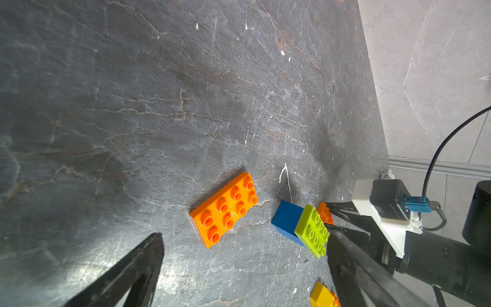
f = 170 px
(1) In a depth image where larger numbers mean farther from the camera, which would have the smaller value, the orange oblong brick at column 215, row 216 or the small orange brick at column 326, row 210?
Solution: The orange oblong brick.
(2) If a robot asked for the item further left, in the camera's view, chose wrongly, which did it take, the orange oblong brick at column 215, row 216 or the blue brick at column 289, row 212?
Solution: The blue brick.
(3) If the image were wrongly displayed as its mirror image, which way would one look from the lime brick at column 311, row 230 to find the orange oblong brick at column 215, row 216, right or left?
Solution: Right.
